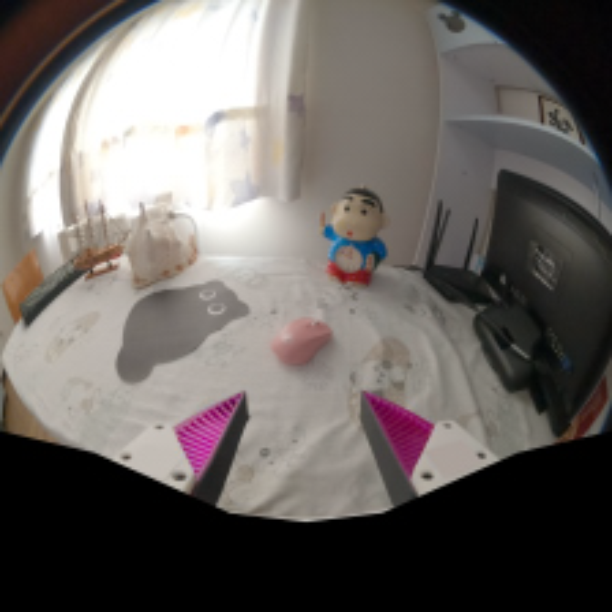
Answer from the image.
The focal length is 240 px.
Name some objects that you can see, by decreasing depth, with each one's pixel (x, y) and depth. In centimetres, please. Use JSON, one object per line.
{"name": "cartoon boy figurine", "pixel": [356, 249], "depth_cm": 50.9}
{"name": "white drawstring bag", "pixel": [157, 247], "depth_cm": 47.2}
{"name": "gray mouse pad", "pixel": [165, 326], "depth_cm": 39.0}
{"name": "pink computer mouse", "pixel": [299, 340], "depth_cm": 36.0}

